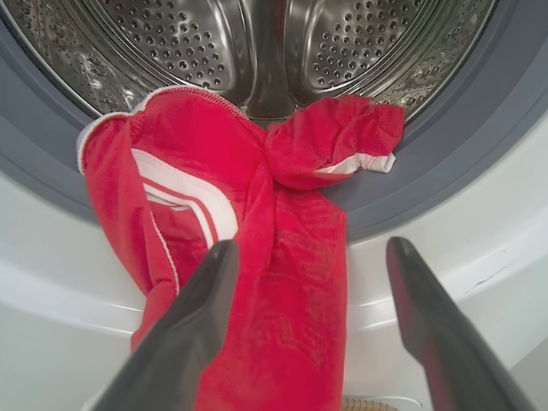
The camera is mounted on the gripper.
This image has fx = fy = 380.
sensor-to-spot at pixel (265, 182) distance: 9 inches
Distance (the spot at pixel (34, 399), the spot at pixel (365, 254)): 13 inches
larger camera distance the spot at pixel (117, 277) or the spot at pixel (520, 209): the spot at pixel (117, 277)
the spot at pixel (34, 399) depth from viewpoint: 14 inches
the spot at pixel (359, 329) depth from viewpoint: 11 inches
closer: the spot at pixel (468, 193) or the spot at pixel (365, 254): the spot at pixel (468, 193)
